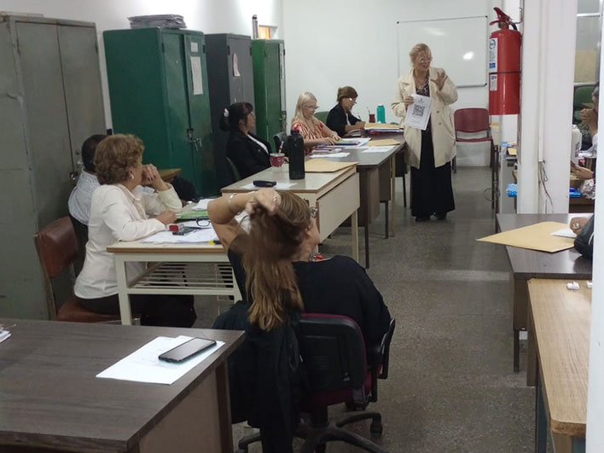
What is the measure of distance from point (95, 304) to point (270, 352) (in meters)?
1.36

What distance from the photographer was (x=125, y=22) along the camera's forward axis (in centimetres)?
584

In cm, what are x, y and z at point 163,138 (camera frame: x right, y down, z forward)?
(-105, -67, 535)

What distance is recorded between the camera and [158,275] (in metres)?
3.34

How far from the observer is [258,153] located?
17.6 ft

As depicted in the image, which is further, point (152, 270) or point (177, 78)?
point (177, 78)

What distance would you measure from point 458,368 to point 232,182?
2676mm

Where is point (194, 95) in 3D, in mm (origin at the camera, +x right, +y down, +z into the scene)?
(-879, -1078, 5794)

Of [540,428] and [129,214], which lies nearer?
[540,428]

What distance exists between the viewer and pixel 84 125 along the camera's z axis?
435cm

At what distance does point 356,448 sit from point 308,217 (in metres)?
1.03

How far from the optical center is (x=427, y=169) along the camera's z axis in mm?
6315

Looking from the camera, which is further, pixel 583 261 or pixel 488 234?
pixel 488 234

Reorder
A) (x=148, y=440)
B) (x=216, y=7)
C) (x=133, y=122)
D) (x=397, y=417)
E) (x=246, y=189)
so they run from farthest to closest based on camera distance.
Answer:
1. (x=216, y=7)
2. (x=133, y=122)
3. (x=246, y=189)
4. (x=397, y=417)
5. (x=148, y=440)

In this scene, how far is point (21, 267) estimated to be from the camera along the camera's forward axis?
3853mm

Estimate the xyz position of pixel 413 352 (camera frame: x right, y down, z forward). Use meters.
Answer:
(0.57, 0.64, 3.60)

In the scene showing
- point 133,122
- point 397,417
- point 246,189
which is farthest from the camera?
point 133,122

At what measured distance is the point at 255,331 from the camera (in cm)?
216

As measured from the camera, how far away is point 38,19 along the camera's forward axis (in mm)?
3849

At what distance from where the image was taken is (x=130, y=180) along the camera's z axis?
11.0 feet

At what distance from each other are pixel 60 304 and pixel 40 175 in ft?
2.39

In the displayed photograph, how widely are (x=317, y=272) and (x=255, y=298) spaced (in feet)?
0.72

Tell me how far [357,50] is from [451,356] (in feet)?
23.0
